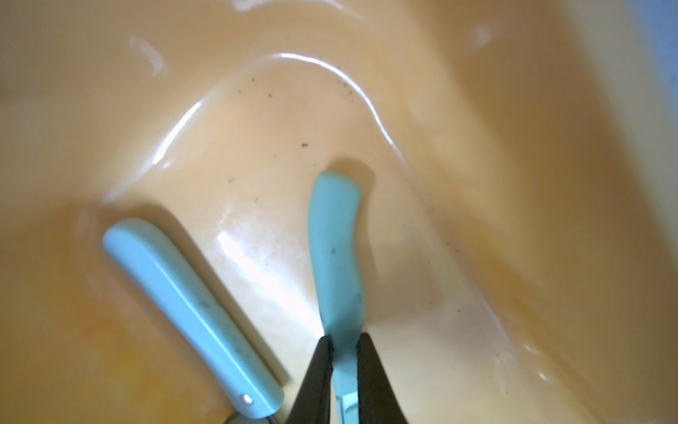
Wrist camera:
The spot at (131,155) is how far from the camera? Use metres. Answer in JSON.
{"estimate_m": 0.094}

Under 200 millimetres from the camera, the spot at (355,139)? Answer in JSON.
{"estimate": true}

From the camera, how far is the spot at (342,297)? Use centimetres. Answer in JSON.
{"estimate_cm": 9.2}

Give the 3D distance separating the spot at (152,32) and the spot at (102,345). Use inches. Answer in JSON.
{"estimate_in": 4.4}

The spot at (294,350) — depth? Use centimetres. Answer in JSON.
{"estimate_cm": 11.1}

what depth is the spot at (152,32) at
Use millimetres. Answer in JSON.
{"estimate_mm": 83}

